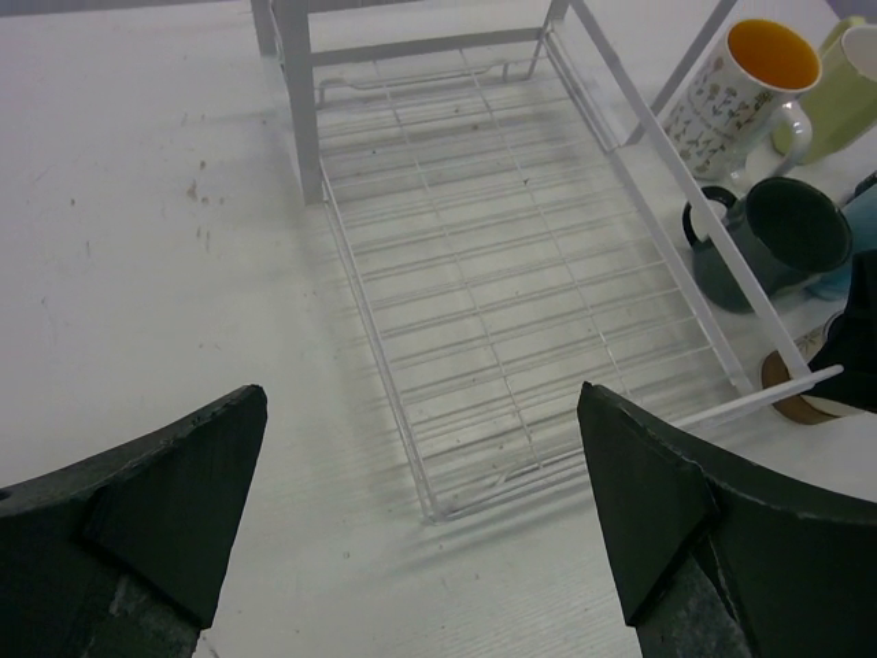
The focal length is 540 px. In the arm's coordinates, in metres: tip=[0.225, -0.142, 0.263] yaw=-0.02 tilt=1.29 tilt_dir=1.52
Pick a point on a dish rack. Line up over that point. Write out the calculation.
Dish rack: pixel (515, 270)
Going straight down, the gripper lands at: (387, 521)
Gap right in the image ≈ 0.102 m
Gap up in the image ≈ 0.209 m
Image right, in the arm's axes = (cos(yaw), sin(yaw)) = (cos(-0.02), sin(-0.02)) = (1.000, -0.020)
Image up, in the arm's axes = (-sin(yaw), cos(yaw)) = (0.020, 1.000)
Move = gap right * image right + gap up * image up = 0.102 * (1.000, -0.020) + 0.209 * (0.020, 1.000) = (0.106, 0.207) m
New position = tip + move = (0.225, -0.142) + (0.106, 0.207) = (0.331, 0.065) m
Distance to move = sqrt(0.106^2 + 0.207^2) = 0.233 m
Lined up before the move (within 0.02 m)? 0.233 >= 0.02, so no
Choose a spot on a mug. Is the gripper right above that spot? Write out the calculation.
Mug: pixel (750, 81)
Going straight down, the gripper lands at: (387, 521)
Gap right in the image ≈ 0.276 m
Gap up in the image ≈ 0.332 m
Image right, in the arm's axes = (cos(yaw), sin(yaw)) = (cos(-0.02), sin(-0.02)) = (1.000, -0.020)
Image up, in the arm's axes = (-sin(yaw), cos(yaw)) = (0.020, 1.000)
Move = gap right * image right + gap up * image up = 0.276 * (1.000, -0.020) + 0.332 * (0.020, 1.000) = (0.283, 0.326) m
New position = tip + move = (0.225, -0.142) + (0.283, 0.326) = (0.508, 0.184) m
Distance to move = sqrt(0.283^2 + 0.326^2) = 0.432 m
Lined up (within 0.02 m)? 0.432 >= 0.02, so no
